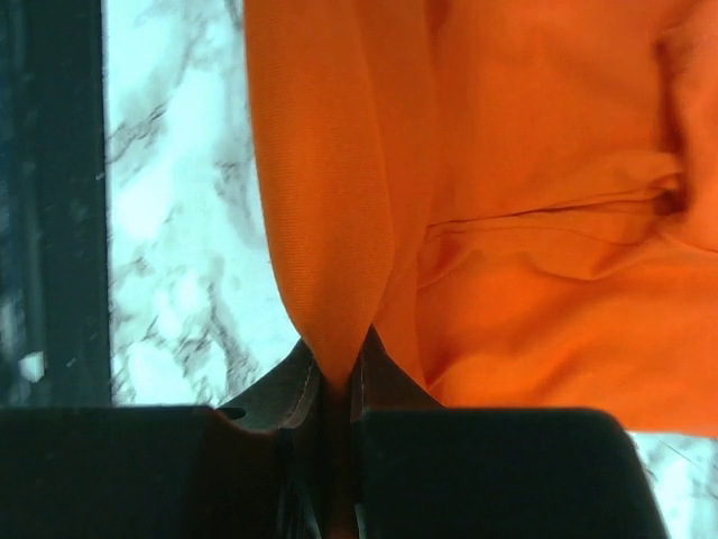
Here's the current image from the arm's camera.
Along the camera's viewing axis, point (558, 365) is 17.9 centimeters out.
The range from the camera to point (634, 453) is 3.2 centimeters.
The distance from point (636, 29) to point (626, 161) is 4.8 centimeters.
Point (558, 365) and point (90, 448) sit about 18.0 centimeters from each other.
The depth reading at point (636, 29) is 16.1 centimeters.
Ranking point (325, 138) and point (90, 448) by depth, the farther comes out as point (325, 138).
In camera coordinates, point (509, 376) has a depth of 18.0 centimeters.
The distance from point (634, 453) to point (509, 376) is 15.6 centimeters.
